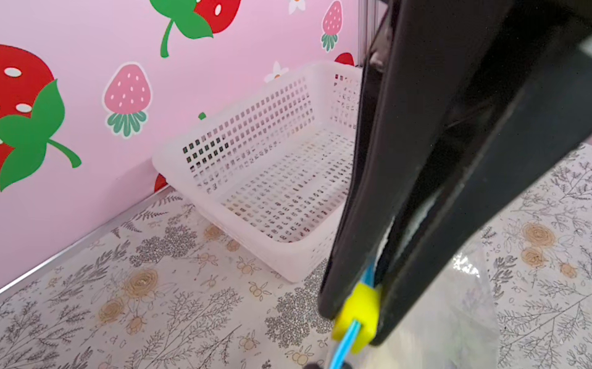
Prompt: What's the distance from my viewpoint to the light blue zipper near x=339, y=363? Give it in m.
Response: 0.090

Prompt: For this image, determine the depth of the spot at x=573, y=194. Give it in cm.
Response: 57.6

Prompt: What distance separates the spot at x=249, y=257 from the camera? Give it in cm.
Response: 55.3

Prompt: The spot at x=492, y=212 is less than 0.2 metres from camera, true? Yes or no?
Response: Yes.

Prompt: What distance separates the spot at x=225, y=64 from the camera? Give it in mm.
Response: 691

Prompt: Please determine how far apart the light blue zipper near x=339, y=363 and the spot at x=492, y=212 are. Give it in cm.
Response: 4.5

